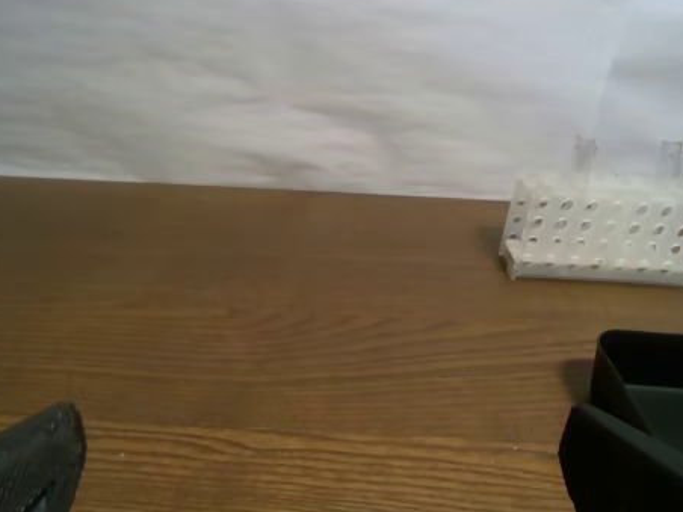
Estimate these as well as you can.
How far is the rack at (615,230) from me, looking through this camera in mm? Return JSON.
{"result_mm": 455}
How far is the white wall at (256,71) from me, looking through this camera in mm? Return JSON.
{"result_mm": 561}
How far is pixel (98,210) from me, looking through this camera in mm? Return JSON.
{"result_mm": 555}
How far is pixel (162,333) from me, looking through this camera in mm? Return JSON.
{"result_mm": 379}
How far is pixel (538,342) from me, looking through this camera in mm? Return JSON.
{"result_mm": 396}
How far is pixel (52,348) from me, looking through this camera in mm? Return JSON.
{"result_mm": 356}
